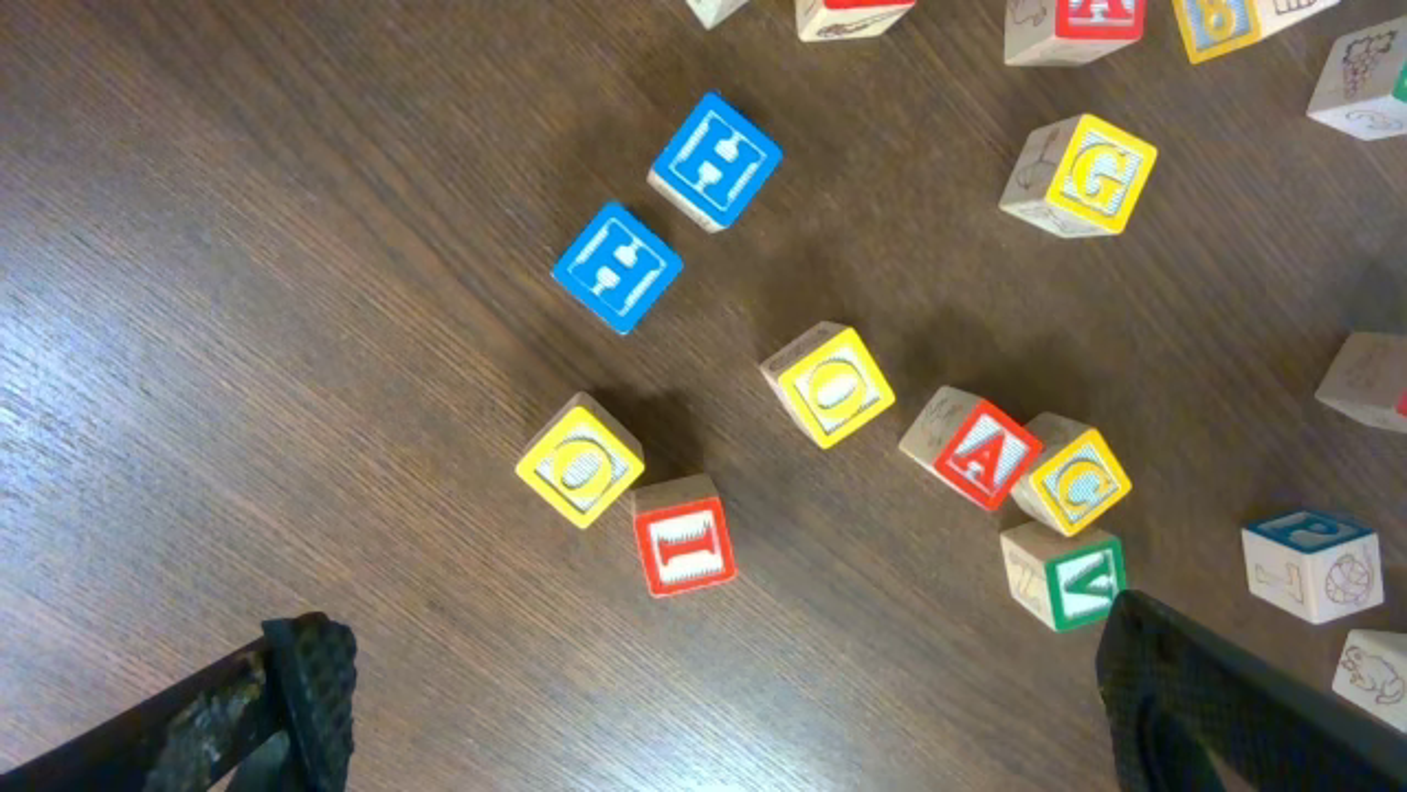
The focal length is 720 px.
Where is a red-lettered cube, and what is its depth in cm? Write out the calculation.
Location: (682, 524)
Edge pixels: (638, 545), (726, 525)
Apparent size = √((726 - 638)² + (545 - 525)²) = 90 px
True size ≈ 3.0 cm
Depth = focal length × true size / apparent size = 720 × 3.0 / 90 = 24.0 cm
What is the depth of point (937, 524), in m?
0.281
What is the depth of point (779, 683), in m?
0.284
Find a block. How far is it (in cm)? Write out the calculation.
Location: (583, 460)
Edge pixels: (545, 501), (617, 423)
Apparent size = √((617 - 545)² + (501 - 423)²) = 106 px
True size ≈ 3.4 cm
Depth = focal length × true size / apparent size = 720 × 3.4 / 106 = 23.1 cm
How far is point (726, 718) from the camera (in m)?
0.284
